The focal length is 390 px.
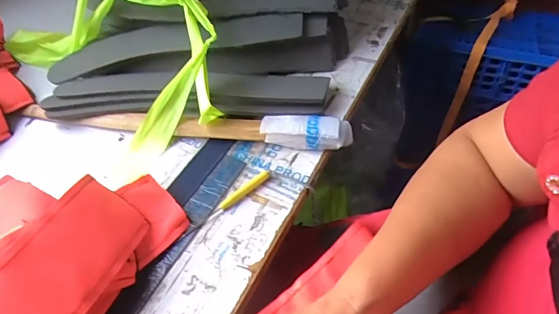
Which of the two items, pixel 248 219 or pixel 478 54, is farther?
pixel 478 54

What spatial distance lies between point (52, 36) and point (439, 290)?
0.747 m

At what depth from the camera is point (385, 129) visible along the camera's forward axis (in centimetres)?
85.3

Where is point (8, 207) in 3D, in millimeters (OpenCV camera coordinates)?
(-296, 55, 424)

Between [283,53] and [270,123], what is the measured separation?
14.7cm

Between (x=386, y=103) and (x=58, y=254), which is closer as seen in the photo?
(x=58, y=254)

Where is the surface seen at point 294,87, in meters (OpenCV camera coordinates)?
(0.023, -0.109, 0.604)

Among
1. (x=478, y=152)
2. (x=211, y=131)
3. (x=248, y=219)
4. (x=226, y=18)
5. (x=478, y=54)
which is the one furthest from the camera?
(x=478, y=54)

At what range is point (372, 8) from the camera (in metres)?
0.742

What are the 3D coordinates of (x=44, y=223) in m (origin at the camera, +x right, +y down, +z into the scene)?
(-0.230, 0.065, 0.380)

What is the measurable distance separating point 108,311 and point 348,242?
0.874ft

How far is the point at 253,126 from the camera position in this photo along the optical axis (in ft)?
1.758

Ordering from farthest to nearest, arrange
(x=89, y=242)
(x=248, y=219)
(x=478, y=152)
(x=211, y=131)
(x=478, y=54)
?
(x=478, y=54)
(x=211, y=131)
(x=248, y=219)
(x=89, y=242)
(x=478, y=152)

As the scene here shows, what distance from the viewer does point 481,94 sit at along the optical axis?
86.4 cm

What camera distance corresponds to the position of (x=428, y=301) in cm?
34.3

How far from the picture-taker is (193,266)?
0.436 meters

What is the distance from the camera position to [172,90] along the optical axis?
1.814 ft

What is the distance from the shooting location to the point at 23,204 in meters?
0.429

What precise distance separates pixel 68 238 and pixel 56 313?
2.69 inches

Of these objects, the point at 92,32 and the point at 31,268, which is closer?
the point at 31,268

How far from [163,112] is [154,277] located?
0.773ft

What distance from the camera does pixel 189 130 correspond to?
55.1 centimetres

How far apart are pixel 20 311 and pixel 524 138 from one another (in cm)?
44.0
